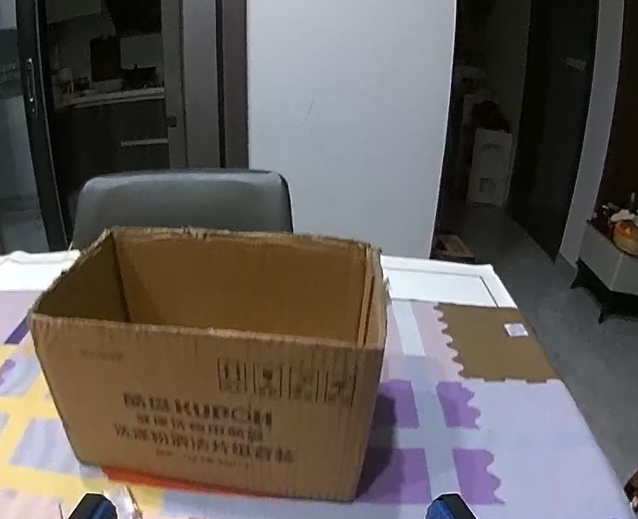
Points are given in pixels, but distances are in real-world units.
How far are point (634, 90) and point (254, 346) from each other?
256.3 cm

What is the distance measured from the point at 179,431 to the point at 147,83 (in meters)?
3.584

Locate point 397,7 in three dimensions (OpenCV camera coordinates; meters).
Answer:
(0.239, -0.748, 1.247)

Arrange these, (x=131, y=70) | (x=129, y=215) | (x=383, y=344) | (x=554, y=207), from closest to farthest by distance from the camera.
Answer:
(x=383, y=344) < (x=129, y=215) < (x=554, y=207) < (x=131, y=70)

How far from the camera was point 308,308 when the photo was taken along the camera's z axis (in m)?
0.418

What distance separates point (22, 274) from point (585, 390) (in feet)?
6.096

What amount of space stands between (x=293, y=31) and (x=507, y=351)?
1.114 metres

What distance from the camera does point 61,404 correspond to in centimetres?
30.3

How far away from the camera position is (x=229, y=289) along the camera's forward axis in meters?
0.416

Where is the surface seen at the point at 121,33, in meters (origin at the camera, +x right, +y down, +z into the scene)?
(-1.467, -1.876, 3.263)

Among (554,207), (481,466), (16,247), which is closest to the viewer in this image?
(481,466)

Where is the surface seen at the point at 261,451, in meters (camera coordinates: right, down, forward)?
(-0.038, 0.129, 0.303)

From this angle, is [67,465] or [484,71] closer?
[67,465]

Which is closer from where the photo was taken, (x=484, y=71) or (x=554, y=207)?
(x=554, y=207)

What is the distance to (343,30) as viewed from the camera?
4.198 feet

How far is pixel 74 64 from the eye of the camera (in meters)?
3.342

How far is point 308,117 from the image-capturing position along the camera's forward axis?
1392 mm

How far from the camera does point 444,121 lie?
1.393m

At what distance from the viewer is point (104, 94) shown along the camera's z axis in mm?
3210

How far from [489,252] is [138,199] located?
2361 mm

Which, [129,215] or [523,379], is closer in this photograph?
[523,379]

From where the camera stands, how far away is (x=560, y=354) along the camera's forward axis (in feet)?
5.990

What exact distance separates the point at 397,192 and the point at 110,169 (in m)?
2.635
